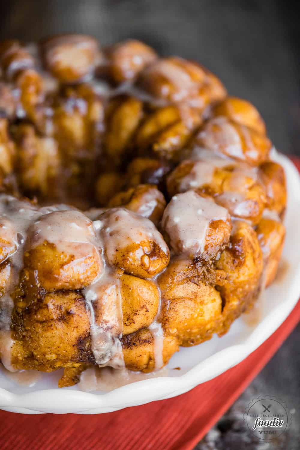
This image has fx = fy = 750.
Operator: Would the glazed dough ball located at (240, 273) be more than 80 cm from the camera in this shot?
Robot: no
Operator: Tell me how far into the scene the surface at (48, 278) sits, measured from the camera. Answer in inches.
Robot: 14.4 in
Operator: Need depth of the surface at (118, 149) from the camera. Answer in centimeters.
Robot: 47.8 cm
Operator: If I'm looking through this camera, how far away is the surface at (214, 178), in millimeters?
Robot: 416 mm
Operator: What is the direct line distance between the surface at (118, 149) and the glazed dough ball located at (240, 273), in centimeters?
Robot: 12.9 cm
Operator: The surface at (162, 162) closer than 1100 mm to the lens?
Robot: yes
